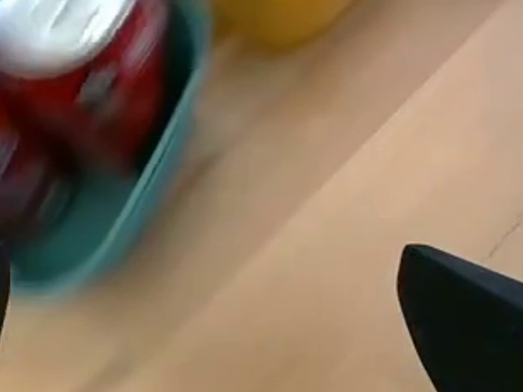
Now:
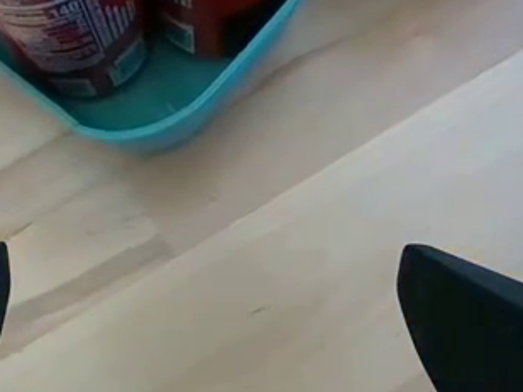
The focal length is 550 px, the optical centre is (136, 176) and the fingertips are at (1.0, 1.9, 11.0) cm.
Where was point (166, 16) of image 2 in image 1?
[79, 155]
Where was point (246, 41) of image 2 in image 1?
[148, 156]
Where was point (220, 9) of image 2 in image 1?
[116, 143]
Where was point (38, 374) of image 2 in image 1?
out of view
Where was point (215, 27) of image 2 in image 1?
[119, 154]
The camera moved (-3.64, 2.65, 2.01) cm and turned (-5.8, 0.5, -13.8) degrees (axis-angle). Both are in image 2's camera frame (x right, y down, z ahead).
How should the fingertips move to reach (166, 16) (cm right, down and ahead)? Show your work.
Match in image 1: (79, 155)
Lens distortion: small
Without the rotation = (79, 155) rotated by (5.8, -0.5, 13.8) degrees = (87, 86)
Shift in x = 87 - 166 = -79 px
Pixels from centre = 87 - 136 = -49 px
Depth = (focal length · move right - pixels from centre · move ahead) / shift = (550 · (-3.64) - (-49) · 2.01) / (-79) = (-2002 - (-98.49)) / (-79) = -1903.51 / (-79) = 24.1 cm
Right of the camera = (x - centre x) · depth / focal length = (166 - 136) · 24.1 / 550 = 1.3 cm
Down from the camera = (y - centre y) · depth / focal length = (16 - 176) · 24.1 / 550 = -7.0 cm
From the fingertips = (right, down, depth) - fingertips = (1.3, -7.0, 24.1) - (1.0, 1.9, 11.0) = (0.3, -8.9, 13.1) cm
Between the fingers? no
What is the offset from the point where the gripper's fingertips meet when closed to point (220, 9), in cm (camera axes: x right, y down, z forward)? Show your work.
Match in image 1: (116, 143)
Lens distortion: small
Without the rotation = (116, 143) rotated by (5.8, -0.5, 13.8) degrees = (126, 83)
Shift in x = 126 - 220 = -94 px
Pixels from centre = 126 - 136 = -10 px
Depth = (focal length · move right - pixels from centre · move ahead) / shift = (550 · (-3.64) - (-10) · 2.01) / (-94) = (-2002 - (-20.1)) / (-94) = -1981.9 / (-94) = 21.1 cm
Right of the camera = (x - centre x) · depth / focal length = (220 - 136) · 21.1 / 550 = 3.2 cm
Down from the camera = (y - centre y) · depth / focal length = (9 - 176) · 21.1 / 550 = -6.4 cm
From the fingertips = (right, down, depth) - fingertips = (3.2, -6.4, 21.1) - (1.0, 1.9, 11.0) = (2.2, -8.3, 10.1) cm
Between the fingers? no
